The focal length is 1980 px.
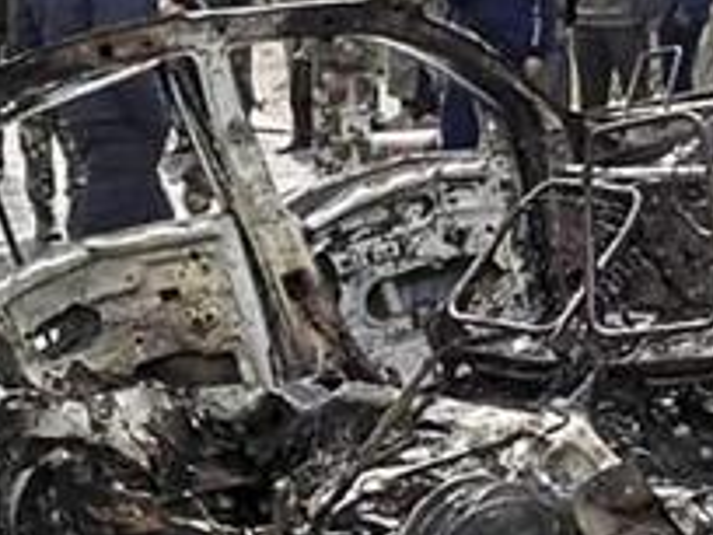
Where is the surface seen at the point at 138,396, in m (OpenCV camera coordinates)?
(-0.54, 0.32, 4.86)

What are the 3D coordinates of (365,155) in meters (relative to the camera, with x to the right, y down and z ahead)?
(0.03, -0.41, 7.24)

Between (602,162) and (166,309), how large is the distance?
1.55 metres

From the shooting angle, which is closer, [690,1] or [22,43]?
[22,43]

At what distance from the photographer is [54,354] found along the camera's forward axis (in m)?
5.08

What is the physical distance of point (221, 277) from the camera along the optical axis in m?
5.13

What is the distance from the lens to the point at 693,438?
17.9 feet

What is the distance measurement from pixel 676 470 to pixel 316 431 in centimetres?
107

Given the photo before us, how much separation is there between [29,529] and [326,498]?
83 centimetres

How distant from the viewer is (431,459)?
4.45 m

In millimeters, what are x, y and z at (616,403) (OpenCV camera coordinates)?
(690, 365, 5395)

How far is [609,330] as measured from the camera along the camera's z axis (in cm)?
537

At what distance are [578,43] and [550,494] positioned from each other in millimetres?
6311

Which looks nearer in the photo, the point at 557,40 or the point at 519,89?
the point at 519,89

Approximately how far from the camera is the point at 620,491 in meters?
4.33

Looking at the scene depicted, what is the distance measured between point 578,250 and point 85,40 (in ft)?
5.30

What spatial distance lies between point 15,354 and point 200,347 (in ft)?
1.65

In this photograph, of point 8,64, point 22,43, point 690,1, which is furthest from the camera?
point 690,1

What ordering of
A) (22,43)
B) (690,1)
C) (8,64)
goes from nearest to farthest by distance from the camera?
(8,64), (22,43), (690,1)

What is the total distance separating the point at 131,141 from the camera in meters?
6.05

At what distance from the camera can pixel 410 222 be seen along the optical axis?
5826 mm

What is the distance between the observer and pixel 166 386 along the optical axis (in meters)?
5.08
